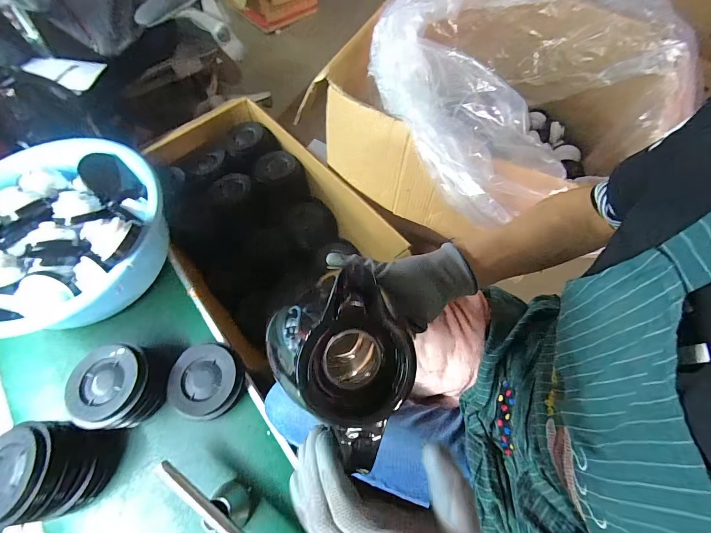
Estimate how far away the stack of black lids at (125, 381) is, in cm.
52.6
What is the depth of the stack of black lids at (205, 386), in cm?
54.4
